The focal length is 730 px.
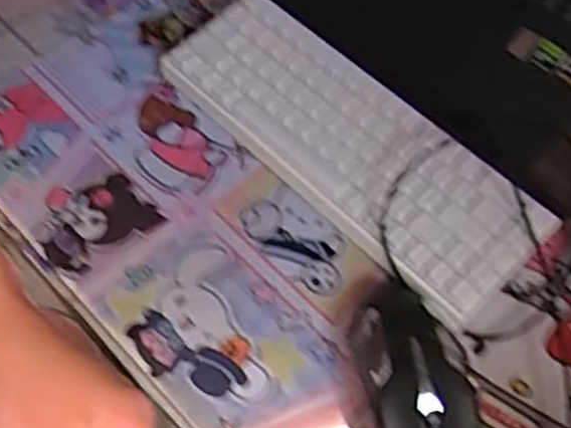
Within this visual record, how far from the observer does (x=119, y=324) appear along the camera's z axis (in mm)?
484

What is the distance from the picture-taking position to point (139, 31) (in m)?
0.610

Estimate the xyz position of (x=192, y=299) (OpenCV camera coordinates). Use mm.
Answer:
(-62, 57, 492)

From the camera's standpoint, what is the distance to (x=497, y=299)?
0.481 metres

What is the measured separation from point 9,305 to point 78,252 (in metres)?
0.187

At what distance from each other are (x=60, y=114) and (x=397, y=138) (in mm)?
257

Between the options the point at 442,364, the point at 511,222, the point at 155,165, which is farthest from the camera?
the point at 155,165

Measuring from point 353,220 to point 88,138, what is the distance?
0.212 metres

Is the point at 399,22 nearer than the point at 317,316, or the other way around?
the point at 317,316

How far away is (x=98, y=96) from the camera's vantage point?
0.581m

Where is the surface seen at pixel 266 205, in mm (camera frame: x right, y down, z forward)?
(-13, -6, 525)

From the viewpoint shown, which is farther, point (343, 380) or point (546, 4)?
point (546, 4)

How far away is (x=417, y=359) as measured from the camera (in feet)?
1.399

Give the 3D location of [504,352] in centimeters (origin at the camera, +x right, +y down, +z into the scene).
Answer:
(14.0, 8.9, 46.4)

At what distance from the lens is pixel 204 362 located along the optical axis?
470 millimetres

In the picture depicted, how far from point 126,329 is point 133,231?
7.1 centimetres

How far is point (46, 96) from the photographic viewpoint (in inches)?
22.64

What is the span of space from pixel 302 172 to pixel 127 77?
171 millimetres

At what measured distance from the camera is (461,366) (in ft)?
1.436

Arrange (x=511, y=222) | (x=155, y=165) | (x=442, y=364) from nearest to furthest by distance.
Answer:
(x=442, y=364)
(x=511, y=222)
(x=155, y=165)

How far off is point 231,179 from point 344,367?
0.164 meters

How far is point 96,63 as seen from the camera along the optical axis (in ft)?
1.960

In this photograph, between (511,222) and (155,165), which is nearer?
(511,222)
